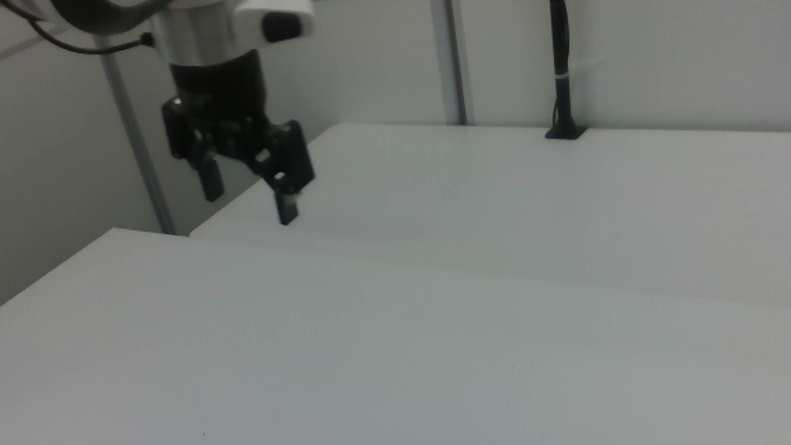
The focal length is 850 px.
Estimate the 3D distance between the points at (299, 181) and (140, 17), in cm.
20.6
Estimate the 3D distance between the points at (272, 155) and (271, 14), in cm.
13.2
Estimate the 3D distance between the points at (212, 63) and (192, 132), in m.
0.13
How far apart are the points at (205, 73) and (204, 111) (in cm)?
3.3
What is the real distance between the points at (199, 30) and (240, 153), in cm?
12.5
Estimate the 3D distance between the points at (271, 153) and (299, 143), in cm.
4.4
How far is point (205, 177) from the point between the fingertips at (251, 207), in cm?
5.2
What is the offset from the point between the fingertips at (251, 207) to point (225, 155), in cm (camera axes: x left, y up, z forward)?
1.7, 4.2, -4.7
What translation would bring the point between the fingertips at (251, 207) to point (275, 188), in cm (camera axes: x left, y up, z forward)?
-3.1, 1.0, -5.7
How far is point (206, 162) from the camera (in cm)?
82.1
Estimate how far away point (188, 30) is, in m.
0.66
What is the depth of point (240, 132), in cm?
75.0
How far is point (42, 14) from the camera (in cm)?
59.9
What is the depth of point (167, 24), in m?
0.66
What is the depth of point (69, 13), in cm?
57.4
